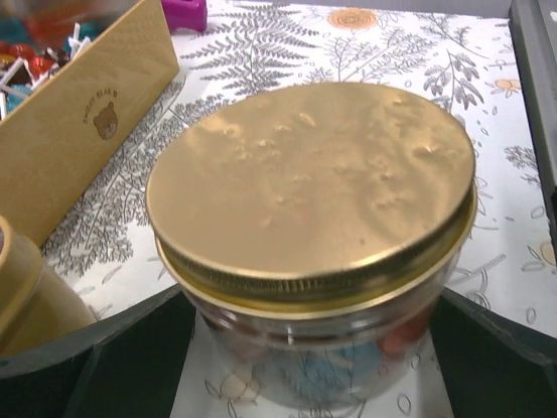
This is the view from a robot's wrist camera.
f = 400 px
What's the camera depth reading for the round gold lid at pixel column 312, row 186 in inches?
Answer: 3.5in
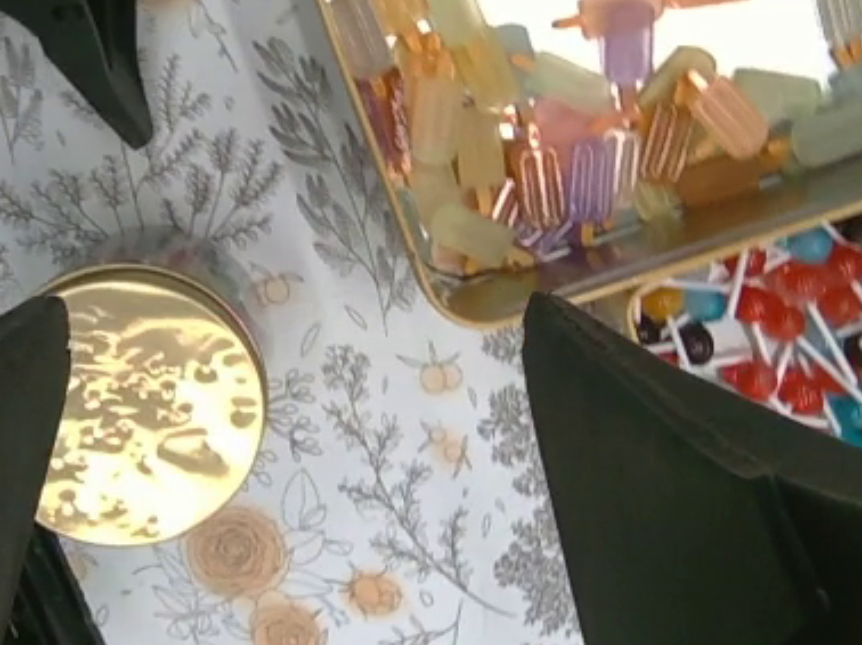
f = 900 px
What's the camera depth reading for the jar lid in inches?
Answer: 10.2in
